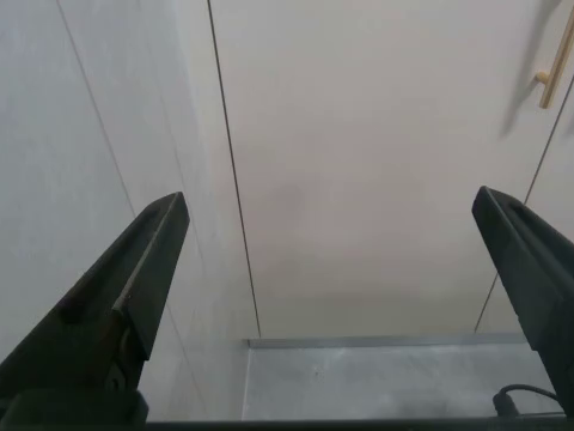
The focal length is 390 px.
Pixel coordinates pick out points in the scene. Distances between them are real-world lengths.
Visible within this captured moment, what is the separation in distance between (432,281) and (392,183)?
8.11 inches

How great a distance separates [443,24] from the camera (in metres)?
0.353

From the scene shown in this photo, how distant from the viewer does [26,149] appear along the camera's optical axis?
0.613ft

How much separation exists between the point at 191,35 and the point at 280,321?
0.441 m

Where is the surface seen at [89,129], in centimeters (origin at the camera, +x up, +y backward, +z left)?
(5.0, -23.3, 11.5)

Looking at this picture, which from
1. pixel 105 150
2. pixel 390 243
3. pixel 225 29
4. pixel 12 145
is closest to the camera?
pixel 12 145

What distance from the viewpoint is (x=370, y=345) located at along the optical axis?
738mm

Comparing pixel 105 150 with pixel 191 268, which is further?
pixel 191 268

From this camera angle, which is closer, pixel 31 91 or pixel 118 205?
pixel 31 91

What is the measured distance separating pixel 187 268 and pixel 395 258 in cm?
29.4

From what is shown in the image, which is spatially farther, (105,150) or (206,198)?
(206,198)

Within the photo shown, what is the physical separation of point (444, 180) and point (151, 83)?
34.0cm

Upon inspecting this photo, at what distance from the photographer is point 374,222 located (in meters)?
0.503

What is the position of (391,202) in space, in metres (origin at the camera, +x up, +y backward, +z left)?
(0.016, -0.484, -0.131)

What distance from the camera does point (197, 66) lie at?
36.9 centimetres

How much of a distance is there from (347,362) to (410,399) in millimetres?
127

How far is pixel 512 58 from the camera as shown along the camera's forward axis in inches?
14.74

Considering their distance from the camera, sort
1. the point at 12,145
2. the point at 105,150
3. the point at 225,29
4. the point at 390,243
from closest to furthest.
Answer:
the point at 12,145
the point at 105,150
the point at 225,29
the point at 390,243

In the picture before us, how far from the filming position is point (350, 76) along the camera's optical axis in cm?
38.0

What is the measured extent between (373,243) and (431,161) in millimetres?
139

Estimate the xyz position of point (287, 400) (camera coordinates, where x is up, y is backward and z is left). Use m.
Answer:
(-0.325, -0.681, -0.002)

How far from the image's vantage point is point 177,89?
35.8 cm

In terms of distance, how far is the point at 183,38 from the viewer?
353 mm
